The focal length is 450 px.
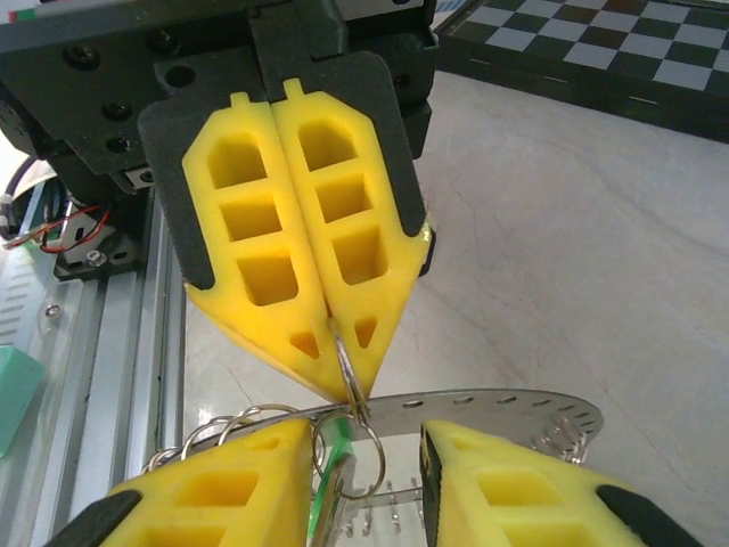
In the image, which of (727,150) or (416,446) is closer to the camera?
(416,446)

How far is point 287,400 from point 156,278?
150 mm

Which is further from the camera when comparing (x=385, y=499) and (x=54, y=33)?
(x=385, y=499)

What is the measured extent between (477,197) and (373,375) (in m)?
0.308

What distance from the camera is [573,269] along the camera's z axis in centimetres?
32.3

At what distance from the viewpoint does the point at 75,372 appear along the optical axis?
0.299m

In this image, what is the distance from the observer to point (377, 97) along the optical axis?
0.095 meters

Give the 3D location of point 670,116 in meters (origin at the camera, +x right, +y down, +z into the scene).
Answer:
(0.281, -0.143, 0.400)

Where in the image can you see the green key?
[322,484]

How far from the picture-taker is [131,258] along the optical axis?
34.6 cm

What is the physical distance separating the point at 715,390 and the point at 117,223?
43.9cm

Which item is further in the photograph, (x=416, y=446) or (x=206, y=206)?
(x=416, y=446)

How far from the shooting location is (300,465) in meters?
0.079

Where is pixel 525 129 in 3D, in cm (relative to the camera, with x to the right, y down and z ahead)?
(15.9, -13.9, 42.6)

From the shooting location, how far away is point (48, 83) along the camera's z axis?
0.094 metres

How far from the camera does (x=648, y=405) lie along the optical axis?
0.259 metres

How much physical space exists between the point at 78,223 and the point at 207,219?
35.2 cm

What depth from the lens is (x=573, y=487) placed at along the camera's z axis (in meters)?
0.063
